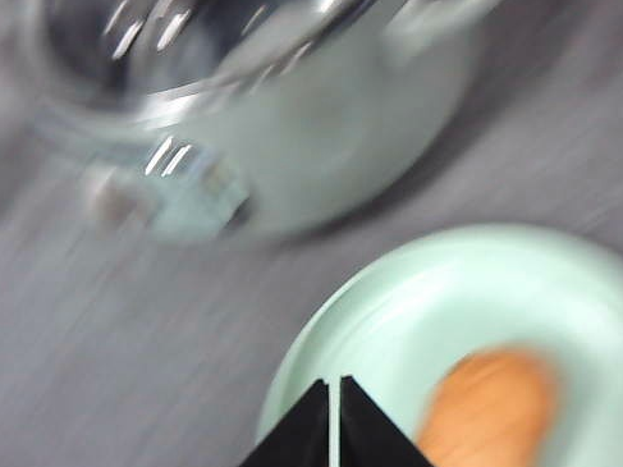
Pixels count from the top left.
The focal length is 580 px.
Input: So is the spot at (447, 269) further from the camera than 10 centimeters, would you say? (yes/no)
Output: yes
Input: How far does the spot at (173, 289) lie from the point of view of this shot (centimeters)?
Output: 37.1
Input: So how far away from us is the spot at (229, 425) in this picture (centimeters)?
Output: 32.1
